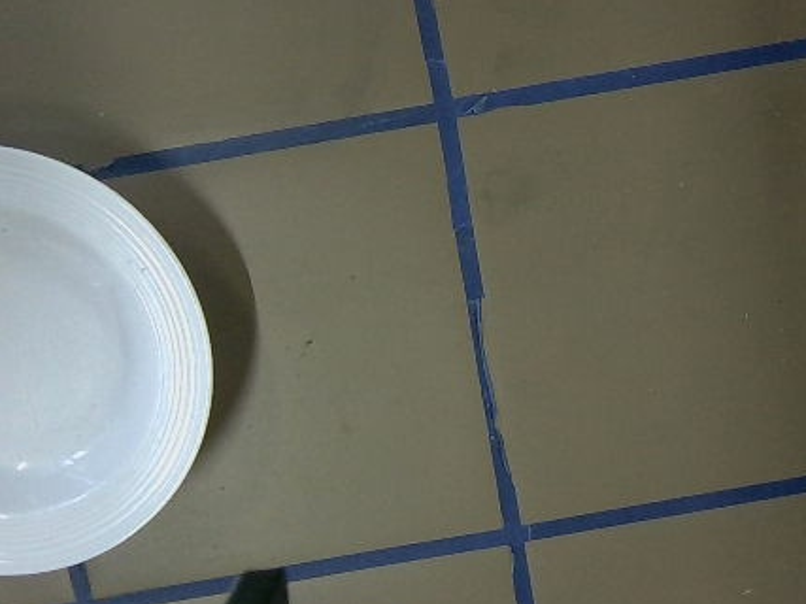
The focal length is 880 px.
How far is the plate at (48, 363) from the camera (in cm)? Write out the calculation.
Physical size ~ 21.7 cm
Opposite edges: (44, 157), (44, 570)
Size in pixels = 570 - 157 = 413 px
Distance from the camera = focal length * physical size / size in pixels = 880 * 21.7 / 413 = 46.2 cm
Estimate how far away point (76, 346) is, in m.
0.471
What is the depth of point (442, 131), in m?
0.467
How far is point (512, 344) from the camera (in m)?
0.486
